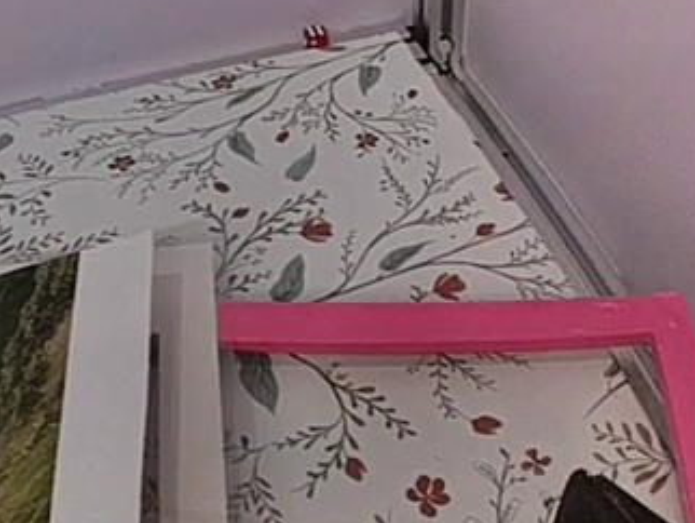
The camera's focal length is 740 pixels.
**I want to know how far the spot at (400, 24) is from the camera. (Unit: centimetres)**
Its depth is about 52.8 cm.

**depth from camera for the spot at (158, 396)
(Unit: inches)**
Estimated at 11.3 in.

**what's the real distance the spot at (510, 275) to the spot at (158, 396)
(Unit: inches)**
I get 6.8 in.

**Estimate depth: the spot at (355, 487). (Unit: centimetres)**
Estimated at 28.2 cm.

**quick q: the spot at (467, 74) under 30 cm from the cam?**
no

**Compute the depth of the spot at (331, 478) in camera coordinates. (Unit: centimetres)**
28.5 cm or so.

